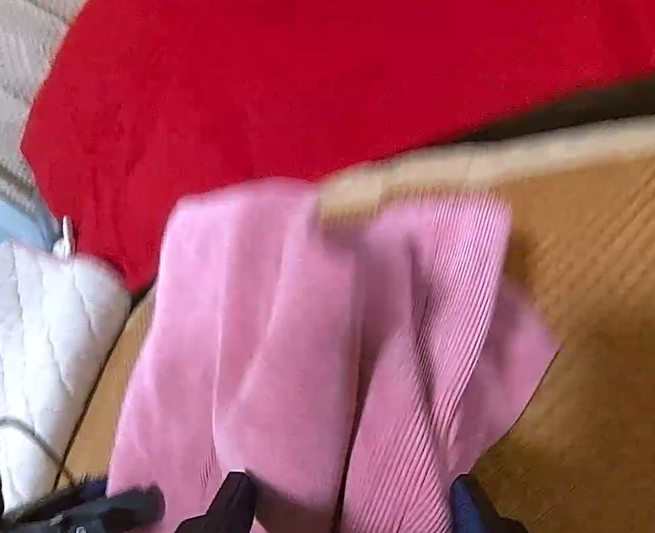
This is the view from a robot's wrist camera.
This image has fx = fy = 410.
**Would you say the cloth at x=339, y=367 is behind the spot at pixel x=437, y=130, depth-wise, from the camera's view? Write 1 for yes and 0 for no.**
0

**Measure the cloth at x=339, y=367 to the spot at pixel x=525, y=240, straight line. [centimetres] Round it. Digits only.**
14

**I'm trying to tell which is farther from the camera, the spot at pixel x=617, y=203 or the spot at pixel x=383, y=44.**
spot at pixel x=383, y=44

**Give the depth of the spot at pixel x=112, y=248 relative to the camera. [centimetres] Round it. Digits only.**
68

